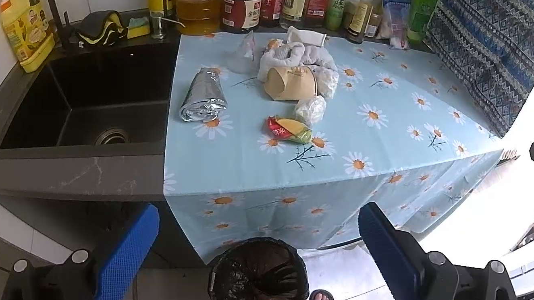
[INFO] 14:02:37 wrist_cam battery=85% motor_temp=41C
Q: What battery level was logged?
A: The logged battery level was 85%.
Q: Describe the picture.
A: A gripper's two jaws face a counter with a dark sink and a flowered cloth holding crumpled litter, with bottles along the back and a black-lined bin below.
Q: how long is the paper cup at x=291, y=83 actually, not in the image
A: It's about 95 millimetres long.
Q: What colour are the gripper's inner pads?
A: The gripper's inner pads are blue.
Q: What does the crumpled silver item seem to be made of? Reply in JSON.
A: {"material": "foil"}
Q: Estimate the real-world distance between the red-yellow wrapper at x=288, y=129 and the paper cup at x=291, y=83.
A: My estimate is 92 millimetres.
